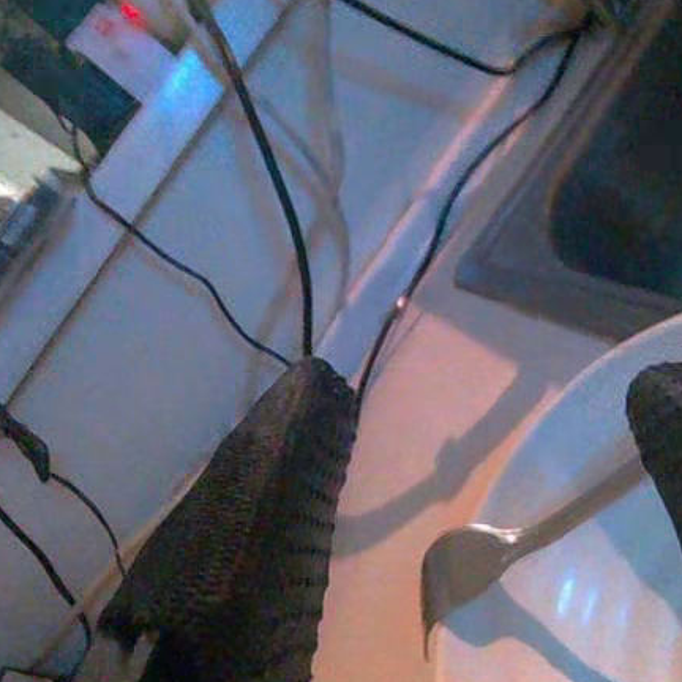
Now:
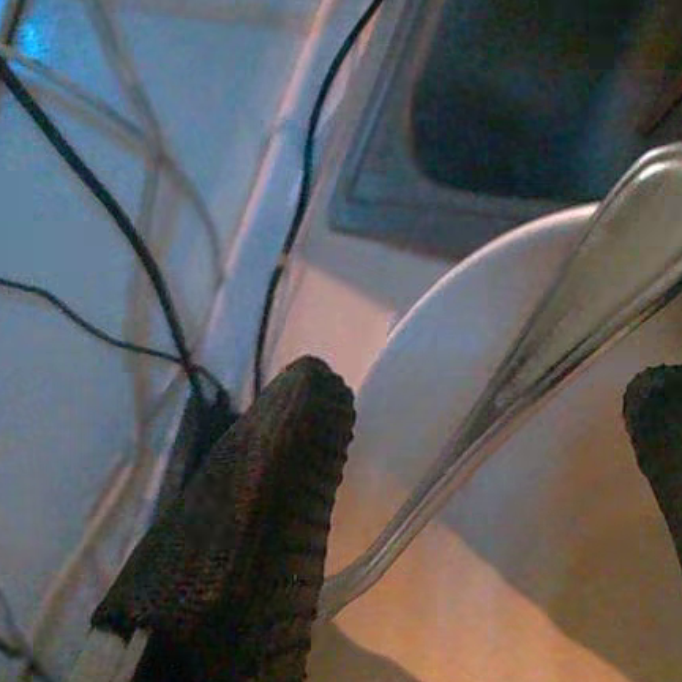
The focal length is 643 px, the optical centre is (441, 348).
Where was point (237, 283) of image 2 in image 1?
[354, 314]
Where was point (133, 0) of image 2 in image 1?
[344, 68]
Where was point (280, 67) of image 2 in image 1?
[439, 144]
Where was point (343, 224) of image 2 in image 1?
[466, 283]
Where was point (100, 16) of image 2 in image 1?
[317, 74]
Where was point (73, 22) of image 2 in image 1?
[296, 75]
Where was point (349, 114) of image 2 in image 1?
[487, 195]
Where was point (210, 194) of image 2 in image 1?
[355, 234]
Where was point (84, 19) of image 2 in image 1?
[305, 74]
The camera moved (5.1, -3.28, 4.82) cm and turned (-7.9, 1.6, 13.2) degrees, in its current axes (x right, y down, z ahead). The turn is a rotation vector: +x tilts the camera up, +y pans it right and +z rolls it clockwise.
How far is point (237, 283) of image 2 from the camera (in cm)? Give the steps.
Same point in image 1: (354, 314)
Lens distortion: small
With the camera's turn undone = (354, 314) rotated by (7.9, -1.6, -13.2) degrees = (318, 248)
Parallax in x = 318 - 237 = 81 px
Pixels from centre = 318 - 441 = -123 px
Depth = (focal length · move right - pixels from centre · move ahead) / parallax = (643 · 5.1 - (-123) · 4.82) / 81 = (3279.3 - (-592.86)) / 81 = 3872.16 / 81 = 47.8 cm
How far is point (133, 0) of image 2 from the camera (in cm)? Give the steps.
Same point in image 1: (344, 68)
Lens distortion: small
With the camera's turn undone = (344, 68) rotated by (7.9, -1.6, -13.2) degrees = (241, -11)
Parallax in x = 241 - 133 = 108 px
Pixels from centre = 241 - 441 = -200 px
Depth = (focal length · move right - pixels from centre · move ahead) / parallax = (643 · 5.1 - (-200) · 4.82) / 108 = (3279.3 - (-964)) / 108 = 4243.3 / 108 = 39.3 cm
